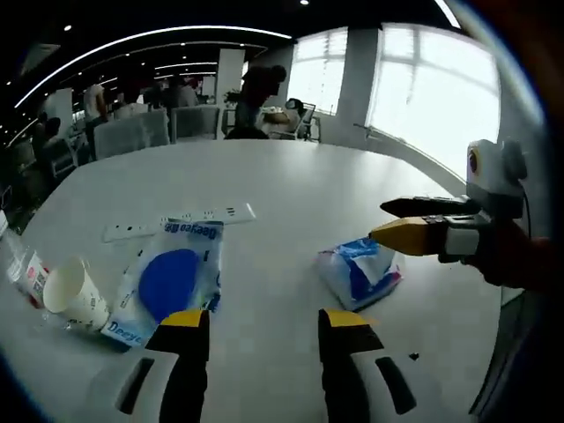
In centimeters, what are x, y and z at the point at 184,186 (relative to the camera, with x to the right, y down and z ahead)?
(-21.0, -8.6, 40.2)

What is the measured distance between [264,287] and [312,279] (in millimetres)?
65

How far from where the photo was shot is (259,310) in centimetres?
20.0

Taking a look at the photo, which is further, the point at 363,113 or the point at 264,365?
the point at 363,113

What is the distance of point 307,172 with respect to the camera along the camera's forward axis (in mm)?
509

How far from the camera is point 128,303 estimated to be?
0.534 feet

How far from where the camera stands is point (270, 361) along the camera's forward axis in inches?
6.07

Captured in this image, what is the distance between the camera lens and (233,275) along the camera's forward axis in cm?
23.6

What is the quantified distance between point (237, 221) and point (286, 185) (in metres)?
0.17

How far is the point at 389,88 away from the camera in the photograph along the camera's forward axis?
153.9cm

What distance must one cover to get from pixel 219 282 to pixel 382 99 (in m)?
2.68

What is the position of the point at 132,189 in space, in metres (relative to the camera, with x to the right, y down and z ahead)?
(-0.372, -0.089, 0.387)

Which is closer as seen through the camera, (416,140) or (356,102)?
(416,140)

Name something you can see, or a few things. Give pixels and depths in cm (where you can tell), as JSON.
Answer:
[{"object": "white table", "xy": [282, 185], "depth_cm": 43.5}, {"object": "blue tissue pack", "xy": [361, 273], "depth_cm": 20.8}, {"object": "wipes pack", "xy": [167, 282], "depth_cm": 19.9}, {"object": "paper cup", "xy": [75, 295]}, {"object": "small bottle", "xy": [22, 264]}, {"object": "white power strip", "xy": [196, 217], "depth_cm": 32.0}]

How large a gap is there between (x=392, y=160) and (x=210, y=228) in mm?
960

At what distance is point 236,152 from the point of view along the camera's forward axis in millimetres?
606

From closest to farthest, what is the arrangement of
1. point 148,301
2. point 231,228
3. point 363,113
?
point 148,301 → point 231,228 → point 363,113

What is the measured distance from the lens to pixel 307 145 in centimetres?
73.7
